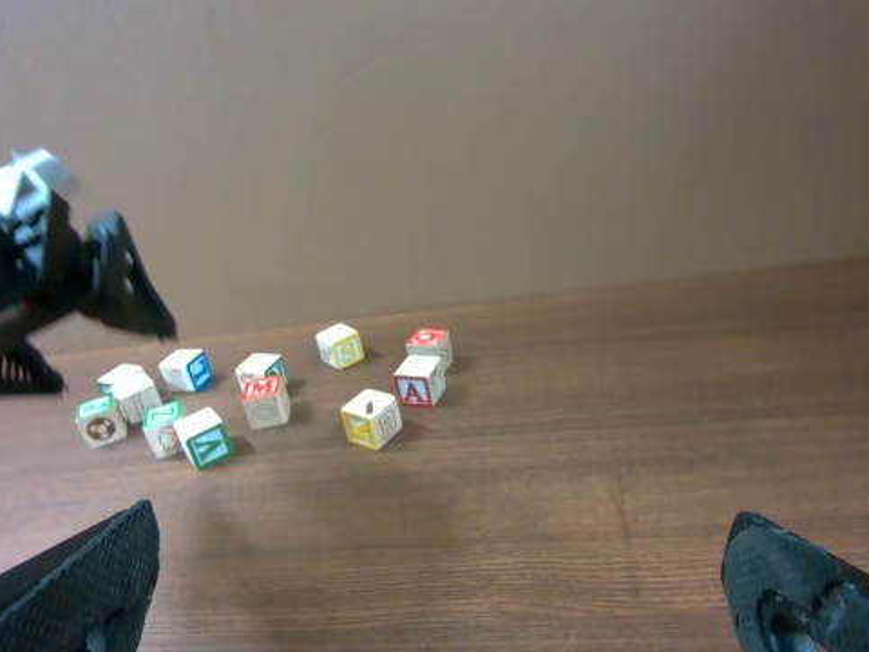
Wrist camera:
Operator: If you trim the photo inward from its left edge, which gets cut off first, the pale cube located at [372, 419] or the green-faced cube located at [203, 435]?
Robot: the green-faced cube
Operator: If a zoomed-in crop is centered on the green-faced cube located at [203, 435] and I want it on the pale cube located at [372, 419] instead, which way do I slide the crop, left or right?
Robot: right
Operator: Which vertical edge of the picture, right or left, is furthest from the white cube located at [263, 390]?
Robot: right
